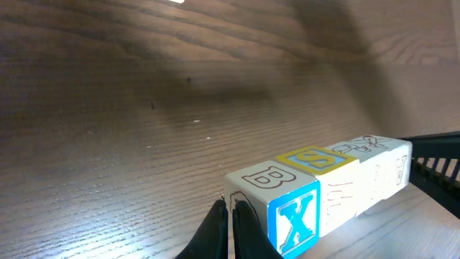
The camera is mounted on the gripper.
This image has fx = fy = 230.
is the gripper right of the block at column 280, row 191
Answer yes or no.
no
